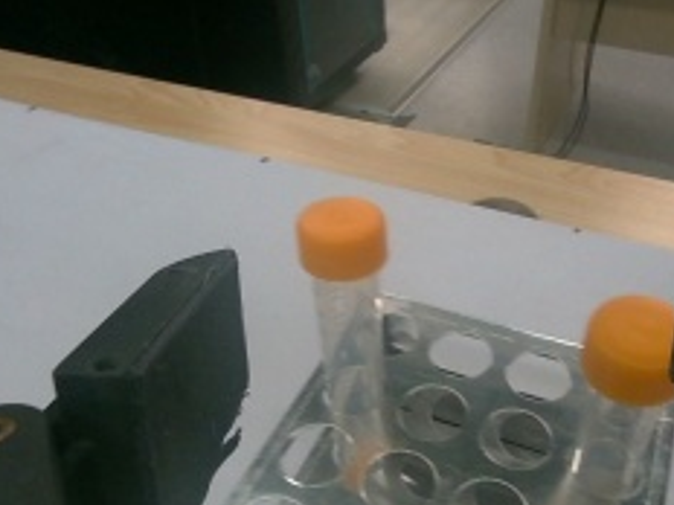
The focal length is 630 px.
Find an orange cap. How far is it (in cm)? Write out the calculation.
Position in the image: (631, 329)
Opposite edges: (628, 297), (628, 401)
Size in pixels = 401 - 297 = 104 px
Actual size ~ 2.1 cm
Depth = focal length * actual size / size in pixels = 630 * 2.1 / 104 = 12.7 cm
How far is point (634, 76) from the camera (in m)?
2.018
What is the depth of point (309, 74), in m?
1.668
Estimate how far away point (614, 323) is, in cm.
12.3
